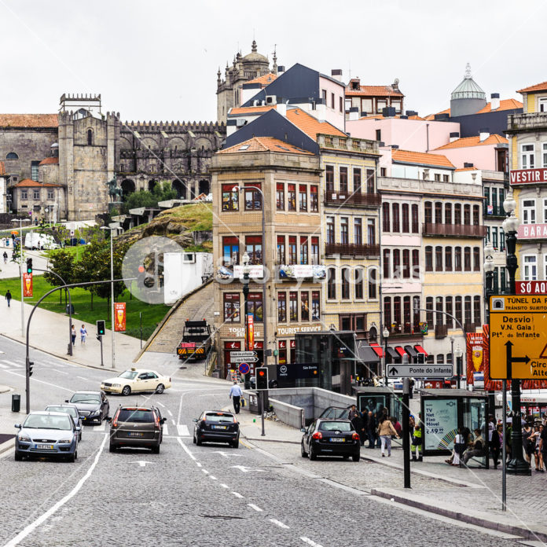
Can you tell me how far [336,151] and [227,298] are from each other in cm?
1285

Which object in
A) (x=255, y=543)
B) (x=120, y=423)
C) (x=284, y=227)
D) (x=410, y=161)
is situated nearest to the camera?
(x=255, y=543)

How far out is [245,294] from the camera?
50.8m

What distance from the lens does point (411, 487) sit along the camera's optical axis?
2398cm

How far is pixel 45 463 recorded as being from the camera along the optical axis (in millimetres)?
27594

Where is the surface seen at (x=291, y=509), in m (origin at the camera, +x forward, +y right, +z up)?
(19.23, 0.33, -4.42)

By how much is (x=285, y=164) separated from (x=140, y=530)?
52442mm

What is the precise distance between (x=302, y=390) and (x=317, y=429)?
1925 cm

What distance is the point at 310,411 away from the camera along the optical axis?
1982 inches

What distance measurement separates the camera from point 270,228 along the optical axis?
66.7 meters

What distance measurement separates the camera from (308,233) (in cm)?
6888

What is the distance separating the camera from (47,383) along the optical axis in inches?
2288

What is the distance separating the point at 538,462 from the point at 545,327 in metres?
9.63

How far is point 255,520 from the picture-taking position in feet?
57.5

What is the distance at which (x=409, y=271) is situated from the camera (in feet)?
246

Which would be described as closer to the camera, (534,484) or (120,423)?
(534,484)

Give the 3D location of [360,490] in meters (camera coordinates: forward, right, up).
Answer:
(23.84, 2.02, -5.05)

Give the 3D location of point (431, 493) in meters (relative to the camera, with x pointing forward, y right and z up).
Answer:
(22.73, 3.51, -4.88)

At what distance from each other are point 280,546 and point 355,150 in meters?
58.6

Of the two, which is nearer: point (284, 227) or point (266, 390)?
point (266, 390)

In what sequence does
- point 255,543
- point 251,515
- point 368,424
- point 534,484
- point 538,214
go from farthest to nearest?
point 538,214
point 368,424
point 534,484
point 251,515
point 255,543

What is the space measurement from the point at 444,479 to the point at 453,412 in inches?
181

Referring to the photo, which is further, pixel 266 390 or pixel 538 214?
pixel 538 214
